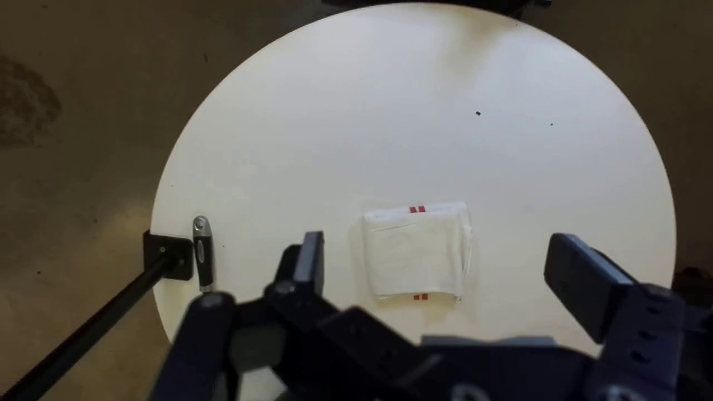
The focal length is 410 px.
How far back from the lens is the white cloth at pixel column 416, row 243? I'd say 68.6 centimeters.
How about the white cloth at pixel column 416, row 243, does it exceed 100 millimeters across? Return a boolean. True
